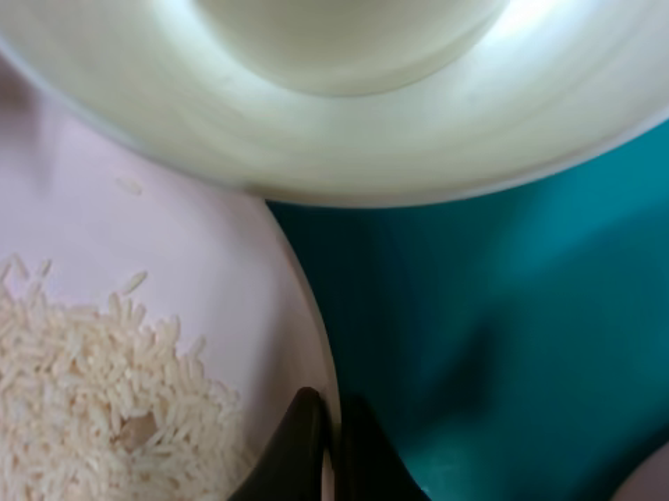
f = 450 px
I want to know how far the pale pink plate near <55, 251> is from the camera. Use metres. 0.113 metres
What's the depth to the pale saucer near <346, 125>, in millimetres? 97 millimetres
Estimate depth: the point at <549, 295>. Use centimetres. 9.7 centimetres
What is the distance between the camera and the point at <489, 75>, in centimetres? 9.3 centimetres
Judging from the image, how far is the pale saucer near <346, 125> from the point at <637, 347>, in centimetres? 7.8 centimetres
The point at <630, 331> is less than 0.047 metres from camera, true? No
